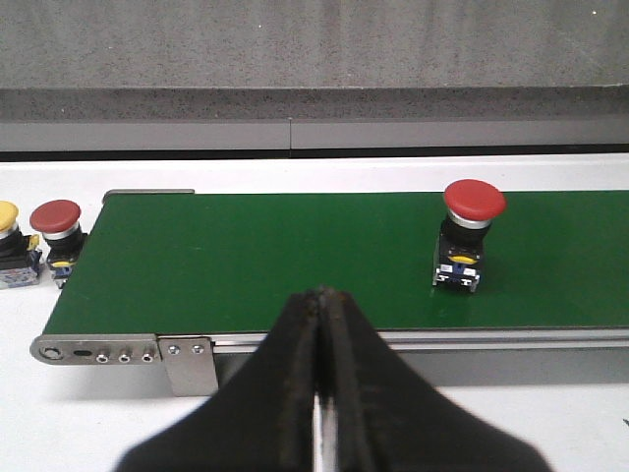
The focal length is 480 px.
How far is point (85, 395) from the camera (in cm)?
35.5
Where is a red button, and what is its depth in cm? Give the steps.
Pixel: (477, 201)
Edges: (444, 192), (504, 207)
Span in pixels = sqrt((504 - 444)**2 + (207 - 192)**2) = 62 px
True span ~ 4.0 cm
Distance from the camera = focal length * true span / span in pixels = 480 * 4.0 / 62 = 31.0 cm
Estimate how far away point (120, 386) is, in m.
0.361
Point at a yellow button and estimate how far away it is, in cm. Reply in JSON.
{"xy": [7, 208], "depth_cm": 40.0}
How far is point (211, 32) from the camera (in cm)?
64.4
